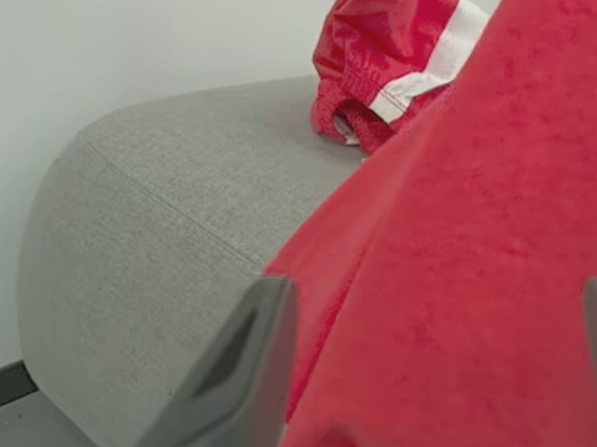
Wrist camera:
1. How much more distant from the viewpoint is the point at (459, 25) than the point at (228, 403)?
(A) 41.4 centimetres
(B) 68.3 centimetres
A
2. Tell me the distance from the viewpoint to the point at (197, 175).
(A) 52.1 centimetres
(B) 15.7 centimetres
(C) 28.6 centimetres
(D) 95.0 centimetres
A
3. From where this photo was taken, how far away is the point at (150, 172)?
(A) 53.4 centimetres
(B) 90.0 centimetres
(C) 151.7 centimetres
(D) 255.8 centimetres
A
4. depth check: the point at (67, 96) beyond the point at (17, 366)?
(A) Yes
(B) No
B
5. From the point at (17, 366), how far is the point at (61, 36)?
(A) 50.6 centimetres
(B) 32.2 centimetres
B
